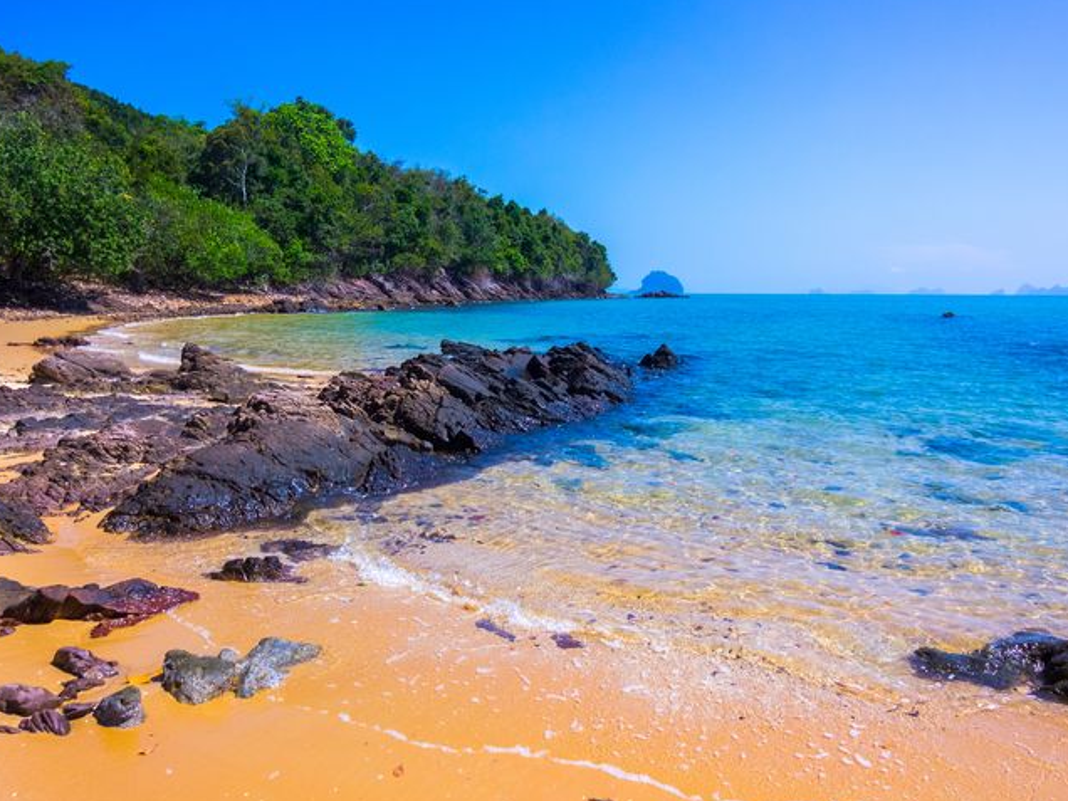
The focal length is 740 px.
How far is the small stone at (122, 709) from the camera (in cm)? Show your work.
Endpoints: (93, 710), (145, 710)
Physical size ≈ 31.0 cm
Size in pixels = 145 - 93 = 52 px
Depth = focal length · physical size / size in pixels = 740 · 31.0 / 52 = 441.2 cm
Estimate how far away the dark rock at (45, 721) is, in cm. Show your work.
Endpoints: (18, 724), (70, 724)
Physical size ≈ 30.0 cm
Size in pixels = 70 - 18 = 52 px
Depth = focal length · physical size / size in pixels = 740 · 30.0 / 52 = 426.9 cm
